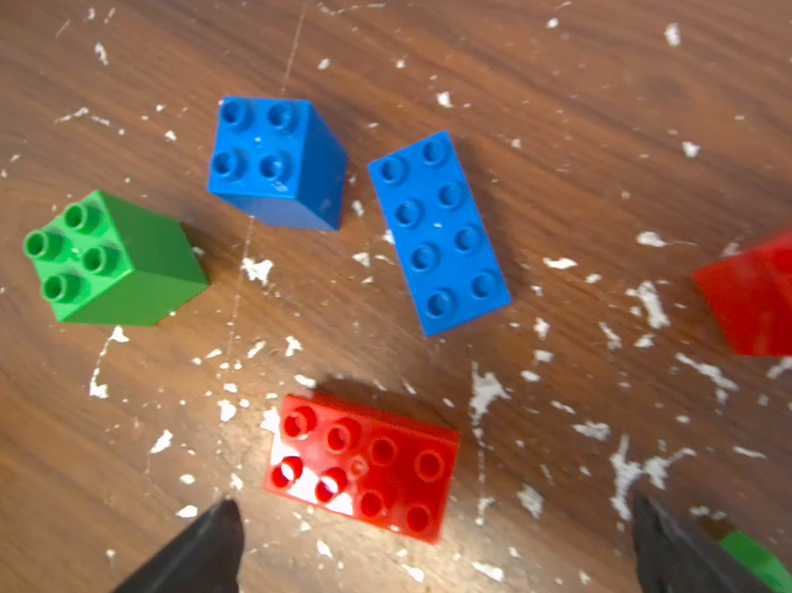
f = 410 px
The distance between the camera and the table at (14, 54) comes out to 20.3 cm.
The actual length of the red oblong brick at (361, 467) is close to 6.5 cm.
Looking through the camera, the green square brick at (111, 259) is about 13.6 cm away.
